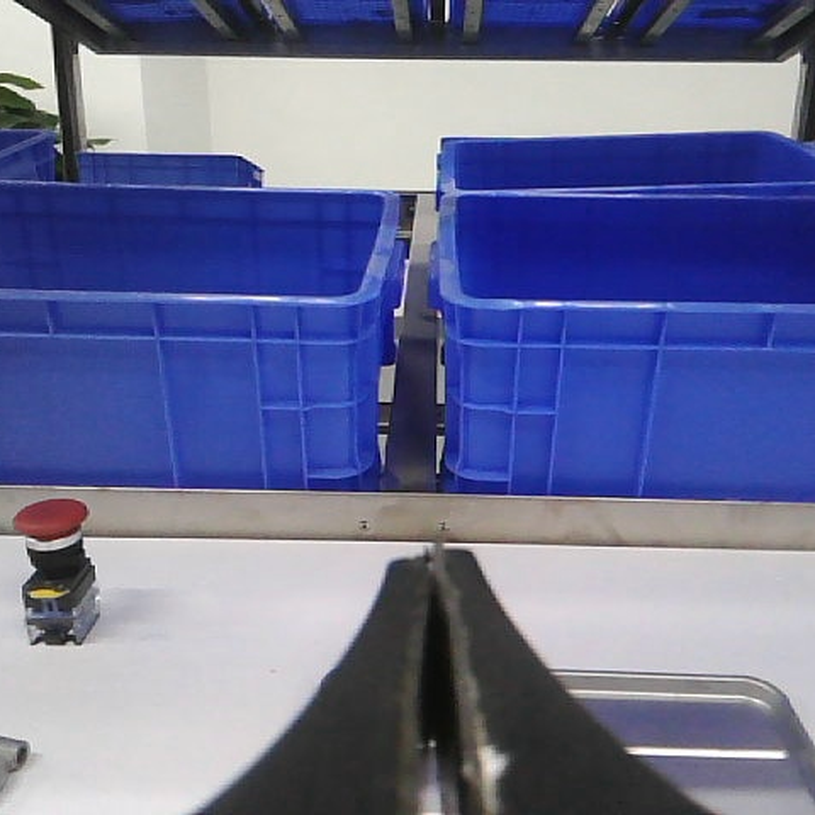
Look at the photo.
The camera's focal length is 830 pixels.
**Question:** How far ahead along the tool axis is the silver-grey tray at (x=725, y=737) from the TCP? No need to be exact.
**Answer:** Around 22cm forward.

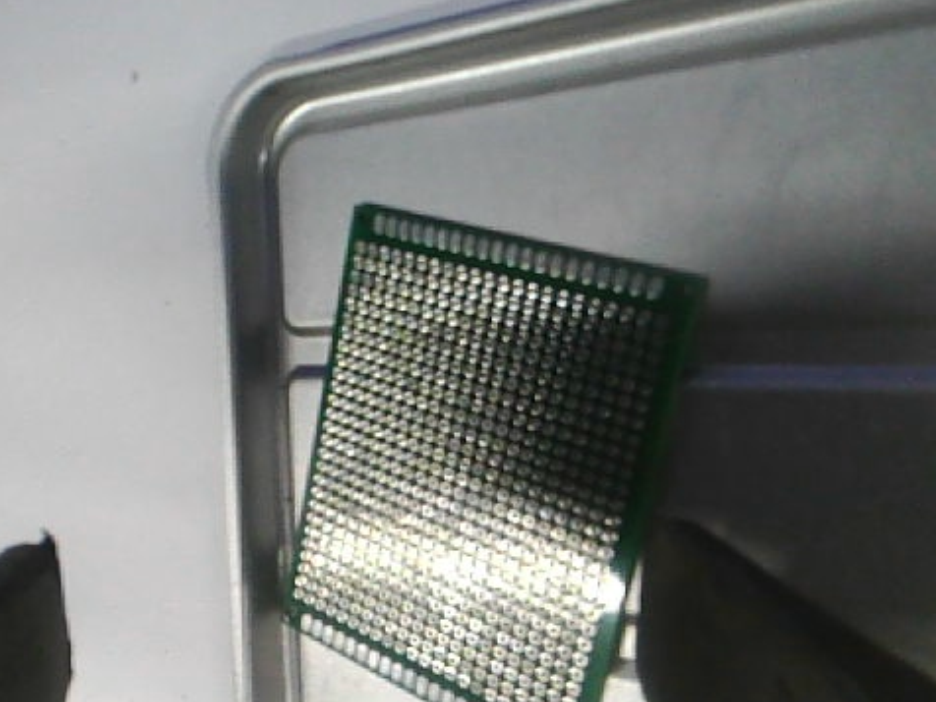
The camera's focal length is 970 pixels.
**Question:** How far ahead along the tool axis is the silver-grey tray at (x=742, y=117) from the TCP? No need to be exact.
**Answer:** Around 4cm forward.

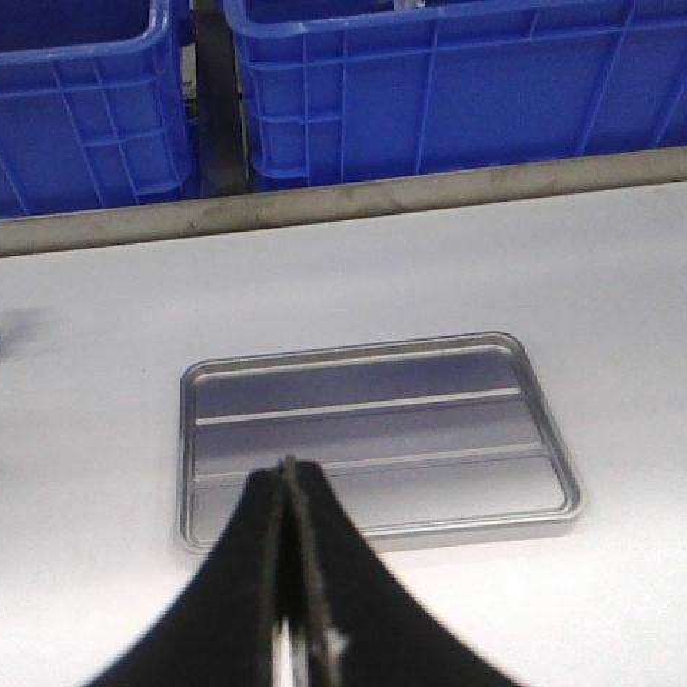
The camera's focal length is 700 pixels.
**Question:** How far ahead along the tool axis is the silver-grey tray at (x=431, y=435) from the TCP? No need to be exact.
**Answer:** Around 29cm forward.

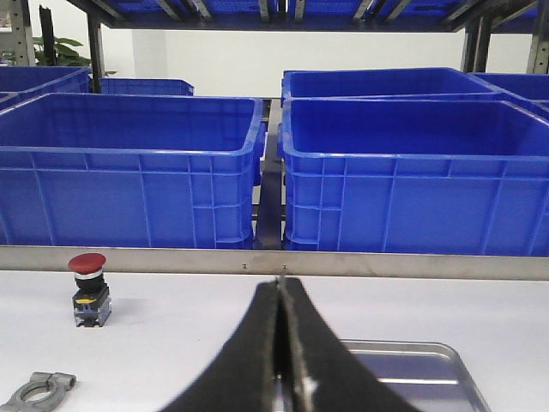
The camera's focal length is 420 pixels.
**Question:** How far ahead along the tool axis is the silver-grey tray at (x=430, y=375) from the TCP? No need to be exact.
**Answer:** Around 22cm forward.

